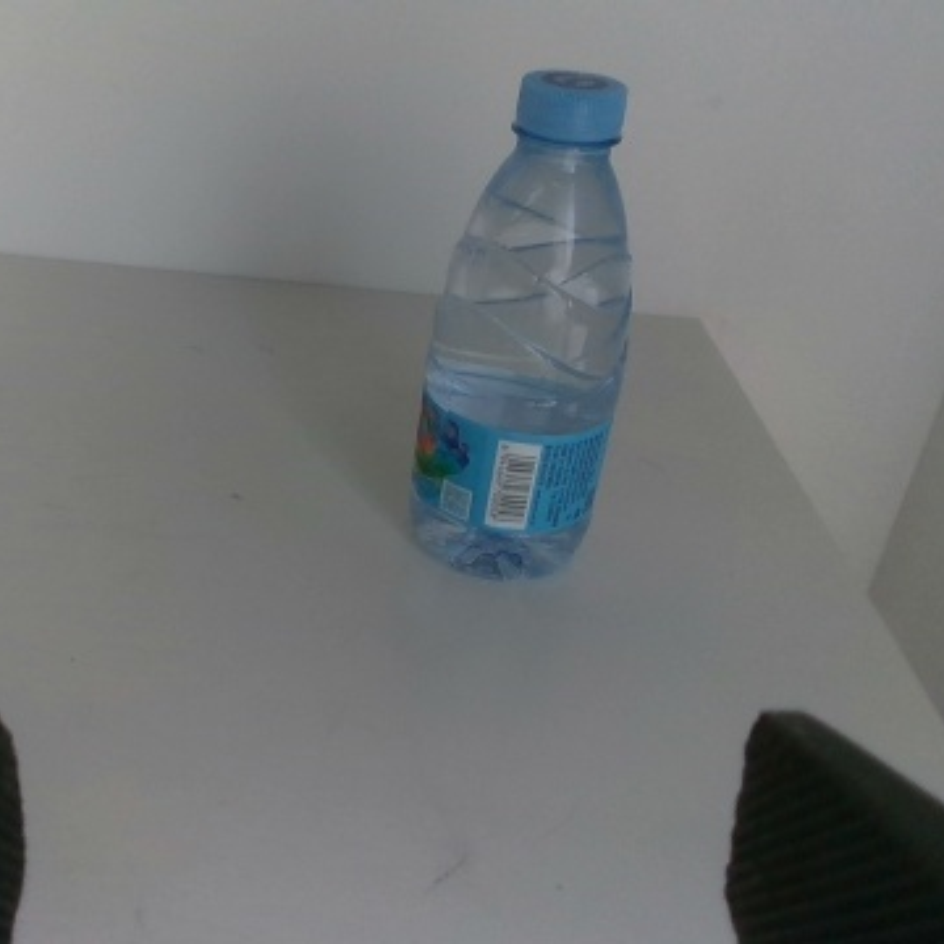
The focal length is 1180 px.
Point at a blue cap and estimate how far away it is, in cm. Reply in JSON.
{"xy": [570, 114], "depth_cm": 34.7}
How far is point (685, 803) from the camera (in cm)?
33.7
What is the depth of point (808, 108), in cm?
58.1
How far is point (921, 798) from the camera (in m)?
0.097
